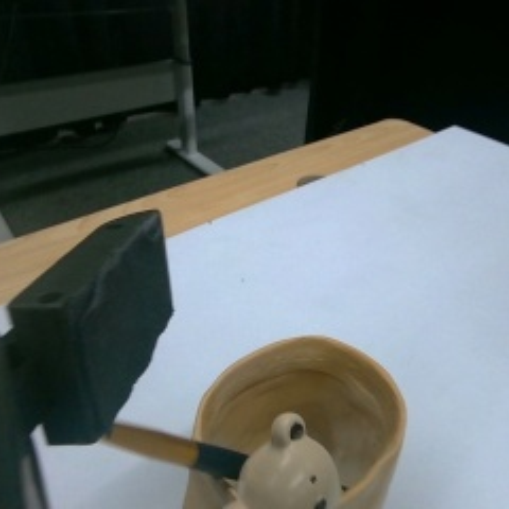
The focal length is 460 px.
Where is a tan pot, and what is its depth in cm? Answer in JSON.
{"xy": [308, 376], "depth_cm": 19.9}
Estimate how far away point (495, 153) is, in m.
0.571
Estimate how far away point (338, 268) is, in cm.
35.7
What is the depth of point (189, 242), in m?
0.365
